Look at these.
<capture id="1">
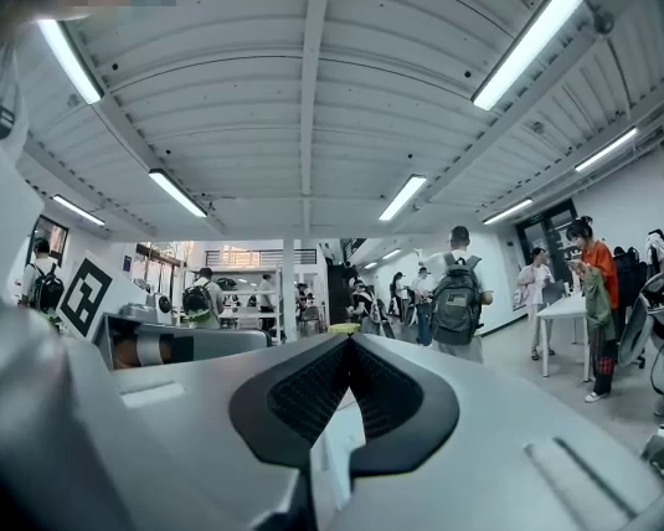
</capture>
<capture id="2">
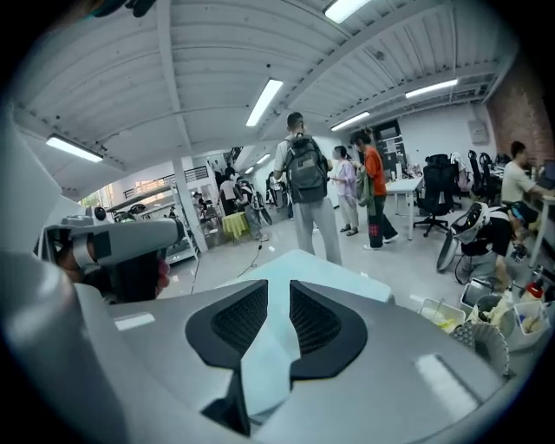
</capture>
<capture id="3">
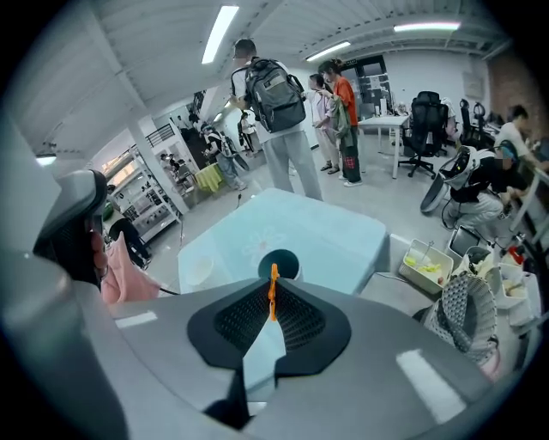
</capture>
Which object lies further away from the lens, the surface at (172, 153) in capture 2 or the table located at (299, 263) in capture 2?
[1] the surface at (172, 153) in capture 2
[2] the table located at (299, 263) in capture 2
[1] the surface at (172, 153) in capture 2

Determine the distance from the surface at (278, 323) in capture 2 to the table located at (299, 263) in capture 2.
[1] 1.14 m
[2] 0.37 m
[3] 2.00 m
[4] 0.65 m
[2] 0.37 m

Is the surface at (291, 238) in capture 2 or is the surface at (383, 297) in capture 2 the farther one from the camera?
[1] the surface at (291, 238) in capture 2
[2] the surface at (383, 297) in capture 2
[1] the surface at (291, 238) in capture 2

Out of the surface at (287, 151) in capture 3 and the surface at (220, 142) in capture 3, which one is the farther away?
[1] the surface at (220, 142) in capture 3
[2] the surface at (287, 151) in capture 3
[1] the surface at (220, 142) in capture 3

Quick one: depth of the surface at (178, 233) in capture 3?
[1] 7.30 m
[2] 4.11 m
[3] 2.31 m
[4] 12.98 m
[3] 2.31 m

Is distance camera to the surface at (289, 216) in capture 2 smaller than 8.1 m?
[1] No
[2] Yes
[2] Yes

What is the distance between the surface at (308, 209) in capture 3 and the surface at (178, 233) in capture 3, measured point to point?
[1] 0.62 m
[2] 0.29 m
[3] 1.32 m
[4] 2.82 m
[4] 2.82 m

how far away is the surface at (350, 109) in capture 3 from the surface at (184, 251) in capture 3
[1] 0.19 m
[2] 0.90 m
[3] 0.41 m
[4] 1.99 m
[4] 1.99 m

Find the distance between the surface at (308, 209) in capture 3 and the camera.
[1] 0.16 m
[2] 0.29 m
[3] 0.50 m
[3] 0.50 m

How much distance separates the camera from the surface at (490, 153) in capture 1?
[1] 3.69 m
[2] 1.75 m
[2] 1.75 m

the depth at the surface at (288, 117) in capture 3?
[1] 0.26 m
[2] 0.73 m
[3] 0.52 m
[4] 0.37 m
[2] 0.73 m

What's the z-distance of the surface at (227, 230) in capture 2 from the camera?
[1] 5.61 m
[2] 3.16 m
[2] 3.16 m

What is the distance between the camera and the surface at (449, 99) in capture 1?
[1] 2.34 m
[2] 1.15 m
[2] 1.15 m

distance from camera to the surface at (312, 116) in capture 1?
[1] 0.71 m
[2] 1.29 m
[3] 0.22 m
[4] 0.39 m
[2] 1.29 m

